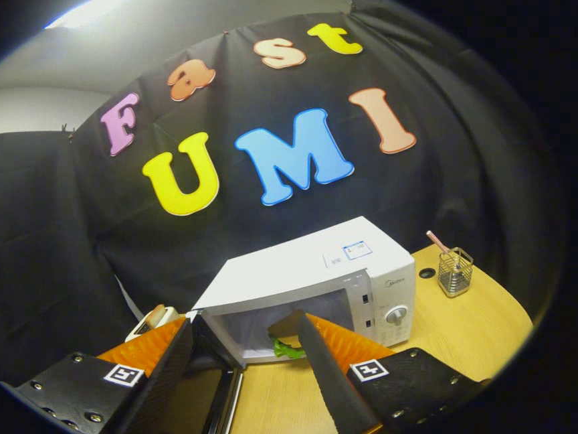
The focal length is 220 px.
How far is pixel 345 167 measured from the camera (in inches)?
28.38

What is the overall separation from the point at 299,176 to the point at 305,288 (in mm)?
499

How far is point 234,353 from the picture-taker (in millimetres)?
377

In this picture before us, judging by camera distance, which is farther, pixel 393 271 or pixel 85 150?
pixel 85 150

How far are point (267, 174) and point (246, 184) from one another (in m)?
0.084

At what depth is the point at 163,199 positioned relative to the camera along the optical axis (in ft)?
2.565

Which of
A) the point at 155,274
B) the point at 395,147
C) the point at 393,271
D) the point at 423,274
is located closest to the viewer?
the point at 393,271

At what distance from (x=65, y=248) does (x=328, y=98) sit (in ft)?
4.259

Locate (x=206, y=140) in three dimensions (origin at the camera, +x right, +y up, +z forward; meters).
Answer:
(-0.297, 0.337, 0.743)

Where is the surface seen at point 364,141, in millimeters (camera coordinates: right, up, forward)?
(273, 300, 699)

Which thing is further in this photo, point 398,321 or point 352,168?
point 352,168

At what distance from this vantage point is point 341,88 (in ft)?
2.203

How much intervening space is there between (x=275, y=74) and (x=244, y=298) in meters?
0.867

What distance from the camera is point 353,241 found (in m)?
0.447

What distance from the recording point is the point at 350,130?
0.697m

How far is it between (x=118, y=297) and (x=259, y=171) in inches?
37.65

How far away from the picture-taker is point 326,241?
502 mm

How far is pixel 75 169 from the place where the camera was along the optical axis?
75.1 centimetres

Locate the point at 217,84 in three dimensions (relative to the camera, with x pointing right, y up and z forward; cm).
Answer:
(-24.7, 62.8, 70.1)

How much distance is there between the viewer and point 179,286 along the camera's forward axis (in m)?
0.819

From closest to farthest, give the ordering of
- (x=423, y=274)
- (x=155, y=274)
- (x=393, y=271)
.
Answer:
(x=393, y=271), (x=423, y=274), (x=155, y=274)

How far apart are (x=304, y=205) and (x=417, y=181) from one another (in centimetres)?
44.3
